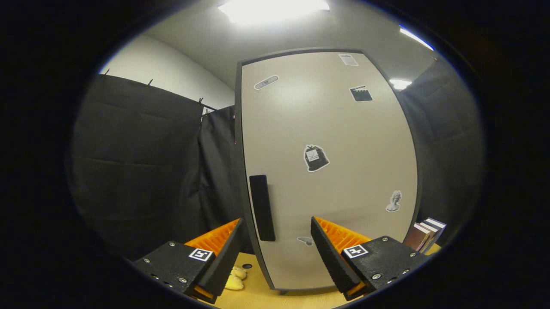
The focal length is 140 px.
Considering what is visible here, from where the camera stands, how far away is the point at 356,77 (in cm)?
21.6

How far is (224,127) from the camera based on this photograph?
49.17 inches

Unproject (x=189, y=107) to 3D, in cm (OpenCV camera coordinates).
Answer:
(-92.3, -62.3, 114.3)

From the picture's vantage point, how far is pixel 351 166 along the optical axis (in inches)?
8.23

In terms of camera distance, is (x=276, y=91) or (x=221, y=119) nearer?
(x=276, y=91)

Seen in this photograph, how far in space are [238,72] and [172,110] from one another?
3.596 ft

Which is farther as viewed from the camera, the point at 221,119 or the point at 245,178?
the point at 221,119

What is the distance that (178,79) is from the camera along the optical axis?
1162 mm

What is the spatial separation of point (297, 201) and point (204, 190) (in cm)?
105.7

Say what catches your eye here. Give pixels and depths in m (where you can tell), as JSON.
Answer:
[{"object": "wooden table", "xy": [258, 295]}, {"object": "tall beige cabinet", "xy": [326, 171], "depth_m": 0.218}, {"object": "black vertical handle", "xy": [262, 207], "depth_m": 0.226}]

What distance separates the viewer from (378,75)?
20.3 centimetres

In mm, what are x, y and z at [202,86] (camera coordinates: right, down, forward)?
(-1184, -1323, 1662)

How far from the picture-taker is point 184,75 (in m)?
1.260

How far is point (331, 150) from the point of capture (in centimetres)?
21.9

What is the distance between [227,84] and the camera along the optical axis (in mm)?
2383

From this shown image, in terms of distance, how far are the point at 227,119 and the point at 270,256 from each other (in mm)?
1359

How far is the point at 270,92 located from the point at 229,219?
1.043 meters
